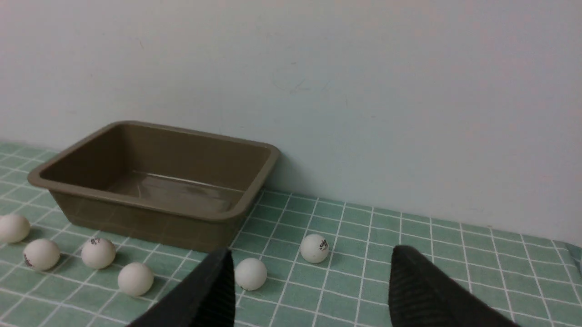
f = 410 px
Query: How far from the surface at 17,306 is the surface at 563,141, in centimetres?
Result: 73 cm
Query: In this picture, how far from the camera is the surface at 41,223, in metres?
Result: 0.60 m
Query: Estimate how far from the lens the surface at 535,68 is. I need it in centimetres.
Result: 55 cm
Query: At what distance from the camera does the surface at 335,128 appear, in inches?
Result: 26 in
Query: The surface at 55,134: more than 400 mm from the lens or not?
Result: yes
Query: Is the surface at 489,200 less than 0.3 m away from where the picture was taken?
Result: no
